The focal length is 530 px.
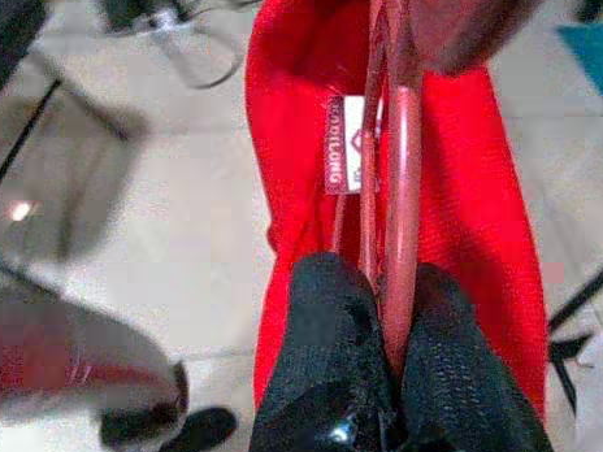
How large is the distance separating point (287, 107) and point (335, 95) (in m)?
0.018

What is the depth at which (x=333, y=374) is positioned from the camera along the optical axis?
6.2 centimetres

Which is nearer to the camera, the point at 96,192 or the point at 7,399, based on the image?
the point at 7,399

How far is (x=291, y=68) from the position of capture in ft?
0.583

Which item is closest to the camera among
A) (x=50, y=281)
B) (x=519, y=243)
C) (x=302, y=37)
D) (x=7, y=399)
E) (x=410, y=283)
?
(x=410, y=283)

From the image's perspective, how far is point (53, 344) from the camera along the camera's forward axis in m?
0.394

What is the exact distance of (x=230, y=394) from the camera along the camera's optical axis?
0.850 metres

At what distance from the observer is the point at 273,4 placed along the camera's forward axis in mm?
156

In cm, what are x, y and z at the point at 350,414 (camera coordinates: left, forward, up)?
(-0.5, 5.8, -2.1)

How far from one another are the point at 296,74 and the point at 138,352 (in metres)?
0.416

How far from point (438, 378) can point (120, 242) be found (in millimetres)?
1013

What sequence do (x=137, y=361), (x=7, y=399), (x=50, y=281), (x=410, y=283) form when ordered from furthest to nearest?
(x=50, y=281) → (x=137, y=361) → (x=7, y=399) → (x=410, y=283)

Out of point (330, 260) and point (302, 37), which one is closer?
point (330, 260)

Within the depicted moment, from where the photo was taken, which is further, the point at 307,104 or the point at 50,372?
the point at 50,372

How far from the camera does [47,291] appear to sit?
0.955 meters

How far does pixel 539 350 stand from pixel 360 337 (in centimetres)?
7.8

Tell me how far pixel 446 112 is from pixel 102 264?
0.950 metres

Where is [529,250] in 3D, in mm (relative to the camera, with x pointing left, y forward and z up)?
(-55, 124, -6)

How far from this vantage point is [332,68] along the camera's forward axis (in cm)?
17.5

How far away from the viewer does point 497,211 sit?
0.125m

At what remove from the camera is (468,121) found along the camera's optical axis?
0.414 feet

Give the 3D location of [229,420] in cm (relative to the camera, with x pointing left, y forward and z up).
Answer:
(10.9, 79.9, -29.4)

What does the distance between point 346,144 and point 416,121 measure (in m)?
0.081
